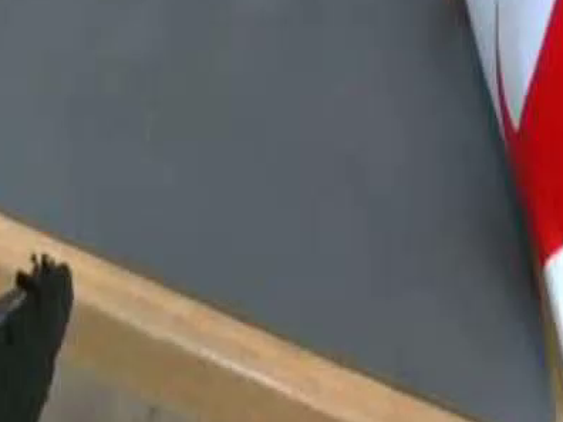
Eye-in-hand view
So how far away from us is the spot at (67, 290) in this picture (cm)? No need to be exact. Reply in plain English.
From the viewpoint of this photo, the spot at (67, 290) is 12 cm away.
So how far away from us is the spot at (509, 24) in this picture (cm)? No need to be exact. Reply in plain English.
From the viewpoint of this photo, the spot at (509, 24) is 28 cm away.
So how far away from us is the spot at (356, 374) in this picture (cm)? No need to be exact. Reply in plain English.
From the viewpoint of this photo, the spot at (356, 374) is 21 cm away.
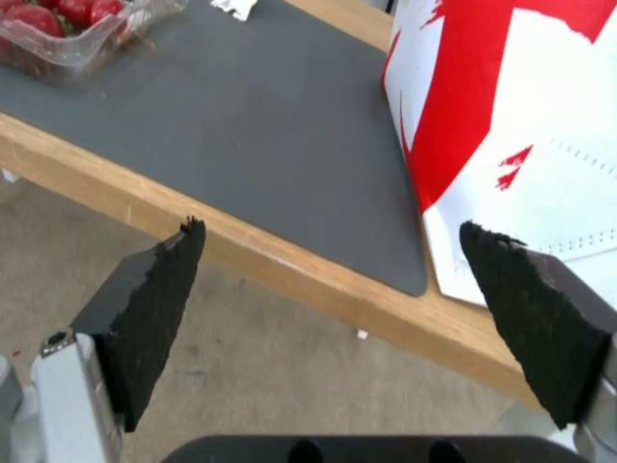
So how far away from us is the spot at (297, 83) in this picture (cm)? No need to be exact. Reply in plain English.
From the viewpoint of this photo, the spot at (297, 83) is 34 cm away.
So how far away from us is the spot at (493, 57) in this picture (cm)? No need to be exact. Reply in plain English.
From the viewpoint of this photo, the spot at (493, 57) is 18 cm away.
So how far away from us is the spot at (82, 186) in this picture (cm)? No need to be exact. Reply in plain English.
From the viewpoint of this photo, the spot at (82, 186) is 19 cm away.
